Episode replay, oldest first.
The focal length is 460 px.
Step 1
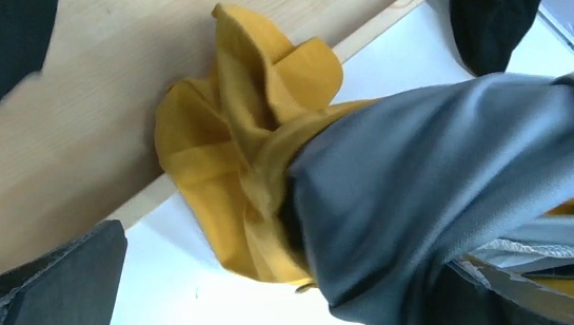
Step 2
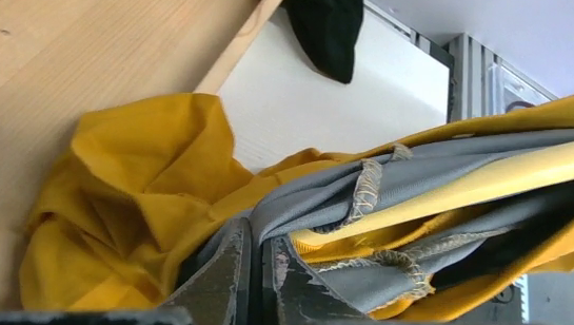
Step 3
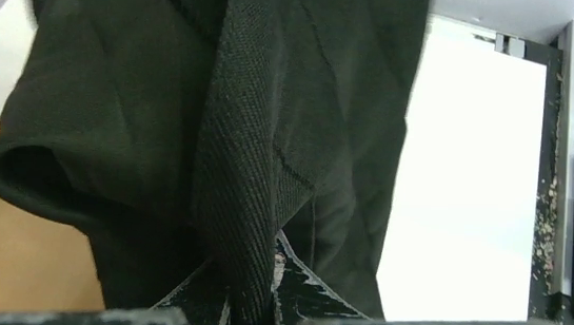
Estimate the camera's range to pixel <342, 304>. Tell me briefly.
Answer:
Around 8cm.
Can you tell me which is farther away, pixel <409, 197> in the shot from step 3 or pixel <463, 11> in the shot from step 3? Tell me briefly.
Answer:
Pixel <463, 11> in the shot from step 3, I'd say.
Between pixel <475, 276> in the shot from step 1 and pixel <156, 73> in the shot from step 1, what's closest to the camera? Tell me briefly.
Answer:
It looks like pixel <475, 276> in the shot from step 1 is nearer.
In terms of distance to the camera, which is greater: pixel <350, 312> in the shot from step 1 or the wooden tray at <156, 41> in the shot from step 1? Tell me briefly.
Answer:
The wooden tray at <156, 41> in the shot from step 1.
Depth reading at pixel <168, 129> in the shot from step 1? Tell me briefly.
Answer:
I'd estimate 35cm.
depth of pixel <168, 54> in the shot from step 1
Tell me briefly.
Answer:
Estimated at 39cm.
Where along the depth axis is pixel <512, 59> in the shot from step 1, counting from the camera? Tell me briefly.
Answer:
About 55cm.
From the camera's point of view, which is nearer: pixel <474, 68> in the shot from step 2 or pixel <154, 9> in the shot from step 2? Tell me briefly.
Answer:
I'd say pixel <154, 9> in the shot from step 2.
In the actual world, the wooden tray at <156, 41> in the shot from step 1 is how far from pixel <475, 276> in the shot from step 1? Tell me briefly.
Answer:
I get 36cm.
